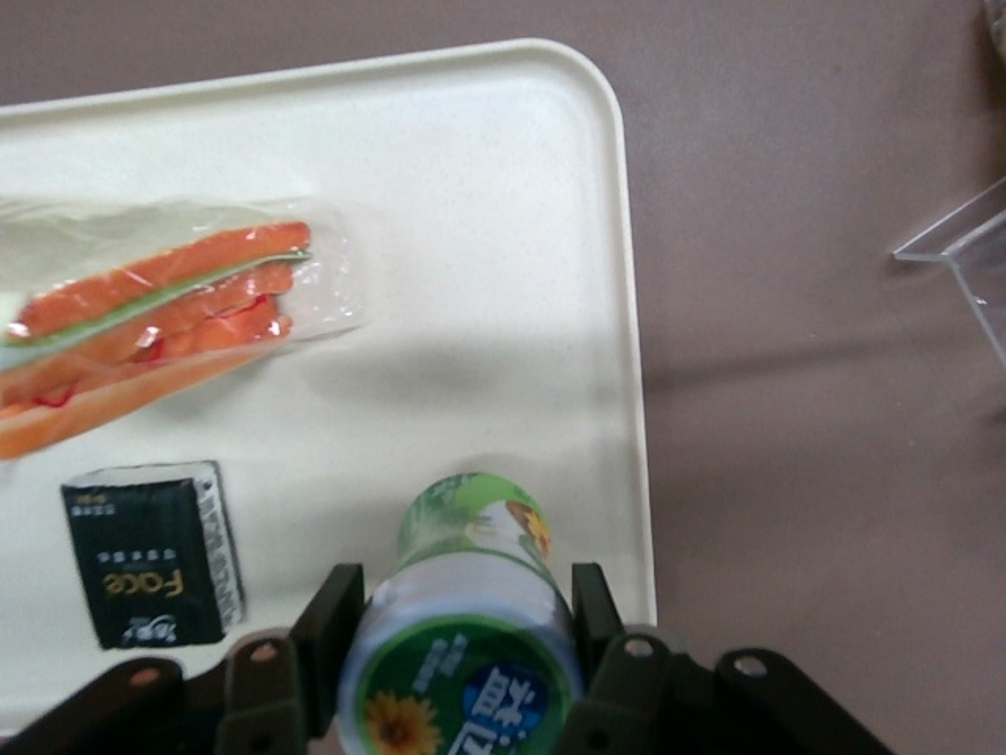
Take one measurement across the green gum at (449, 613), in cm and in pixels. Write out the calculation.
True size ≈ 4.4 cm
Edge pixels: (365, 613), (569, 613)
Size in pixels = 569 − 365 = 204 px
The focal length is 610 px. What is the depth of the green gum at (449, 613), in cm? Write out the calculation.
Depth = focal length × true size ÷ size in pixels = 610 × 4.4 ÷ 204 = 13.2 cm
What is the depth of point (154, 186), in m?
0.238
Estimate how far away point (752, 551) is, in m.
0.264
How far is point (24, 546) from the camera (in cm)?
27.0
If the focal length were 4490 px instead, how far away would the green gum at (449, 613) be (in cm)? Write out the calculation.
Depth = focal length × true size ÷ size in pixels = 4490 × 4.4 ÷ 204 = 96.8 cm
